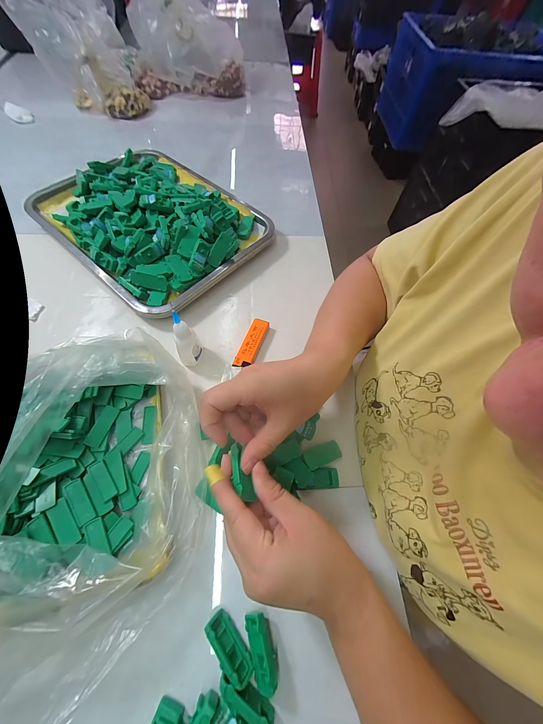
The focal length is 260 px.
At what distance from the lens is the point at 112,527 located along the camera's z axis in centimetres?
23.3

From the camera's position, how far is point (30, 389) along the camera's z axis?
20.7 cm

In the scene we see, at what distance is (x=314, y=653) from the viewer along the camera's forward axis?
0.22 meters

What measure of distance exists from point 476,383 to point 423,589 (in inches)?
6.74

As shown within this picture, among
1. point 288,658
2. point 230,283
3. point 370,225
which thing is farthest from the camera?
point 370,225

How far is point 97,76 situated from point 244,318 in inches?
26.78

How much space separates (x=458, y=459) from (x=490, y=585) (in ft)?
0.24

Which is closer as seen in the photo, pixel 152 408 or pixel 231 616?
pixel 231 616

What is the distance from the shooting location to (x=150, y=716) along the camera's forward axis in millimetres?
197

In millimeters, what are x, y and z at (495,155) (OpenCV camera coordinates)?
(914, -843, 1060)

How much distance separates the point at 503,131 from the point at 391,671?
1593 millimetres

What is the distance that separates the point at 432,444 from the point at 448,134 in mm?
1614

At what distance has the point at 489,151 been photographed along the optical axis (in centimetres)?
105.1

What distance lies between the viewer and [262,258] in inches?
16.93

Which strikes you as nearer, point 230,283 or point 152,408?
point 152,408

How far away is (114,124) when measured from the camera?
60.6 centimetres

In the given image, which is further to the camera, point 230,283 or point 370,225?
point 370,225

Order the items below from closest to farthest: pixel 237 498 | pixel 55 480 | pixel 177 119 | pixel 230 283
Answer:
pixel 237 498 → pixel 55 480 → pixel 230 283 → pixel 177 119

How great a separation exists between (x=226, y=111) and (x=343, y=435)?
0.89m

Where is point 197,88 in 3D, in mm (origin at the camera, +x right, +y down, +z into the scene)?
(-193, -714, 678)

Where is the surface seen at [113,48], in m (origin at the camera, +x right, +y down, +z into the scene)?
(-0.384, -0.762, 0.630)

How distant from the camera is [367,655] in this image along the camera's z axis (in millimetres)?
166

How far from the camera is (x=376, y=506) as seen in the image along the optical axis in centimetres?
24.9
